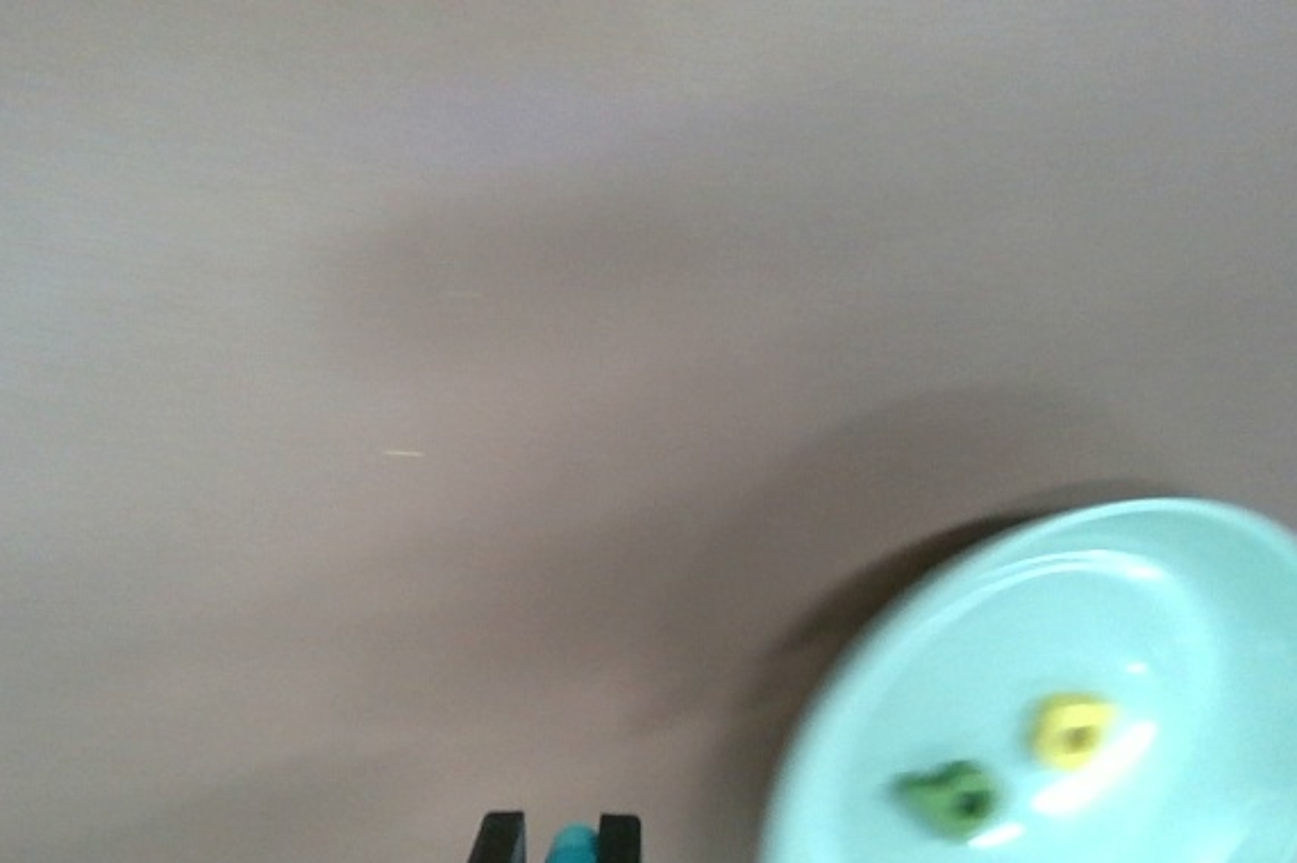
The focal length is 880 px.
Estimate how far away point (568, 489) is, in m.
0.226
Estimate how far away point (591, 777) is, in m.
0.255
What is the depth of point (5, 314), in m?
0.187
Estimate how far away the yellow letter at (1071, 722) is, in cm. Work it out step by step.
Real span ≈ 2.6 cm
Endpoints: (1050, 766), (1085, 694)
Apparent span = √((1085 − 1050)² + (766 − 694)²) = 80 px
Distance from the camera = focal length × real span / apparent span = 880 × 2.6 / 80 = 28.6 cm
